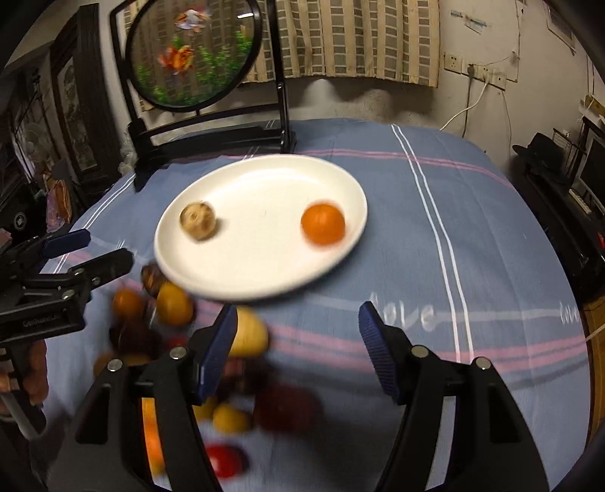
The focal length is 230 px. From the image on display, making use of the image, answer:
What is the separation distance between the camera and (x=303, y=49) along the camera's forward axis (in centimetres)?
66.8

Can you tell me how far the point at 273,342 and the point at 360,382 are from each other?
78 mm

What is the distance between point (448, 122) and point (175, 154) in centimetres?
97.6

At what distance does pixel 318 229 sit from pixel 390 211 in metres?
0.11

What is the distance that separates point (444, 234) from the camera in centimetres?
23.0

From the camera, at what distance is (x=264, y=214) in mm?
290

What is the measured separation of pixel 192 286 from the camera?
18.4 centimetres

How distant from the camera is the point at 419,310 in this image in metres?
0.18

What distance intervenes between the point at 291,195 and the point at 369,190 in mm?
106

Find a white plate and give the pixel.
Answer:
(261, 280)

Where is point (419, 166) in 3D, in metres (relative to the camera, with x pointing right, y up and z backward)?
(0.194, 0.131, -0.325)

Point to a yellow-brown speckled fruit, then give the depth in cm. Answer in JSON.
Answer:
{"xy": [197, 220], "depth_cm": 25.4}

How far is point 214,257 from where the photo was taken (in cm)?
24.7

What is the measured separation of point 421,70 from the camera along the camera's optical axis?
0.58 m

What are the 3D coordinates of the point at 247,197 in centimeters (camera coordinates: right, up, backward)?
(-7.3, 7.0, -31.7)

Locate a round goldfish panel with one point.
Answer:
(193,53)

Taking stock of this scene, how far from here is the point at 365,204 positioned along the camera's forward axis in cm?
24.1

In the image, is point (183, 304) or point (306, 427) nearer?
point (306, 427)

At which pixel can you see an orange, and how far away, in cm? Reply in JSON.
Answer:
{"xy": [322, 223], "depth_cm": 22.0}

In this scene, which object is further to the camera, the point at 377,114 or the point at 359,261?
the point at 377,114

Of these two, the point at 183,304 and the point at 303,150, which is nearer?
the point at 183,304
